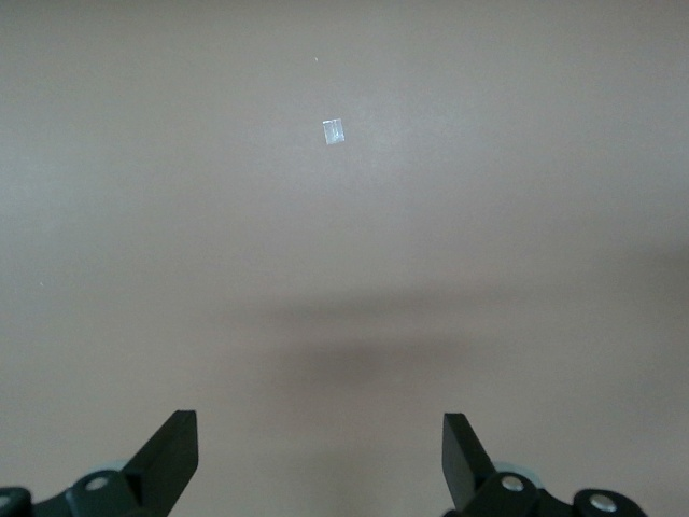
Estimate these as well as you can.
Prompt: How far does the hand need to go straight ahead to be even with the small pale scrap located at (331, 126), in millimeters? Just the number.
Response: 399

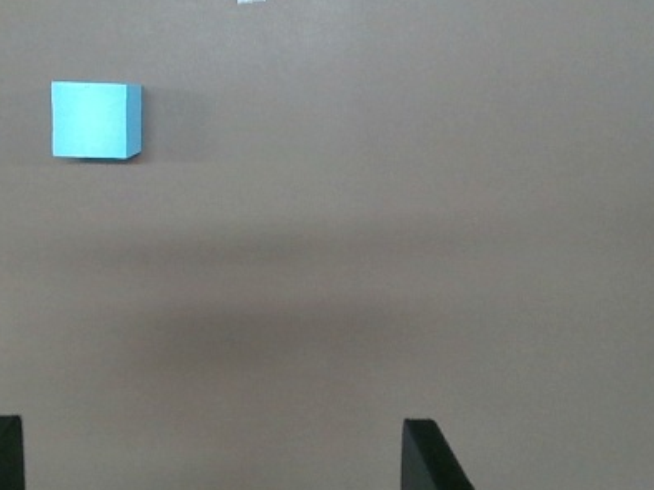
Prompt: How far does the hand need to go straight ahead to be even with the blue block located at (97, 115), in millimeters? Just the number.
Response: 373

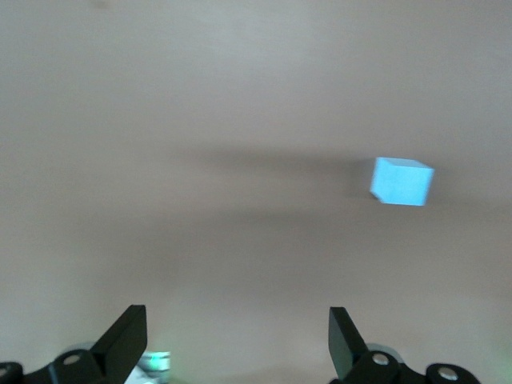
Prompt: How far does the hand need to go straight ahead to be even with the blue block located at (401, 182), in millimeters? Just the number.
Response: 300

